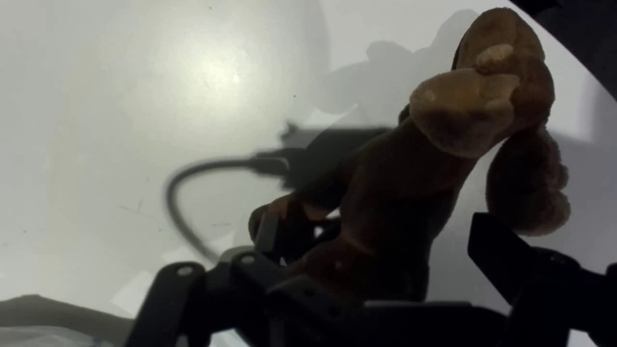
Comparing how far point (x=156, y=221) and point (x=336, y=180) are from the camera, the nearer is point (x=336, y=180).
As far as I can tell, point (x=159, y=131) is 21.7 cm from the camera.
The z-distance from the camera to point (x=603, y=268) is 24.9 cm.
Point (x=46, y=218) sits 22.1 cm from the camera.
